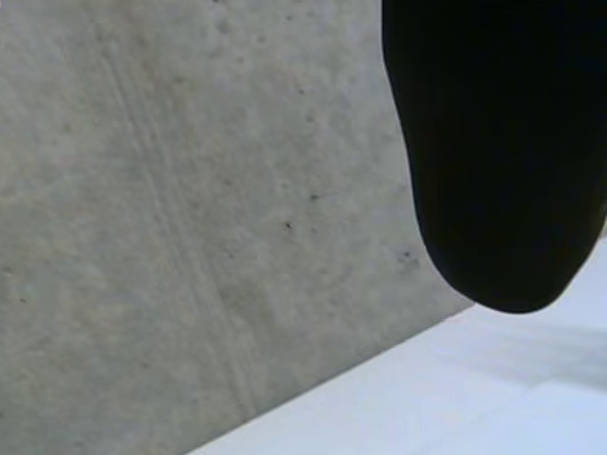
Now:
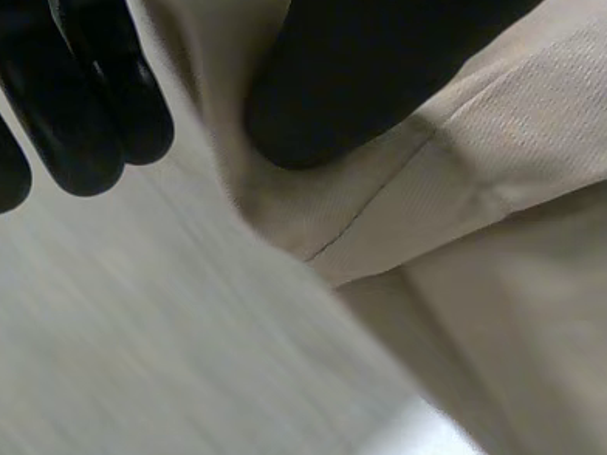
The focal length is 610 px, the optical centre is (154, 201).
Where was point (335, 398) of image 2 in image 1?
[229, 333]
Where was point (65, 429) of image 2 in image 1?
out of view
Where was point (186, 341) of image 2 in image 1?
[98, 234]
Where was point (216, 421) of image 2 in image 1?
[104, 319]
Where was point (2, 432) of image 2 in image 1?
out of view
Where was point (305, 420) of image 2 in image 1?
[193, 345]
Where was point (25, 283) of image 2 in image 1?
out of view
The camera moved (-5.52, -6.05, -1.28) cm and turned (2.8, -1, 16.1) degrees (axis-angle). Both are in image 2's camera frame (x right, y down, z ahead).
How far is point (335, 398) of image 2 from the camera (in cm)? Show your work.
Match in image 1: (229, 333)
Lens distortion: small
Without the rotation = (229, 333) rotated by (-2.8, 1, -16.1) degrees = (279, 337)
Parallax in y = 337 - 398 = -61 px
Pixels from centre = 337 - 201 = 136 px
Depth = (focal length * move down - pixels from centre * move ahead) / parallax = (610 * (-6.05) - 136 * (-1.28)) / (-61) = (-3690.5 - (-174.08)) / (-61) = -3516.42 / (-61) = 57.6 cm
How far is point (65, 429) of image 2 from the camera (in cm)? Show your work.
Match in image 1: out of view, so can't triangulate
Depth: about 51.5 cm
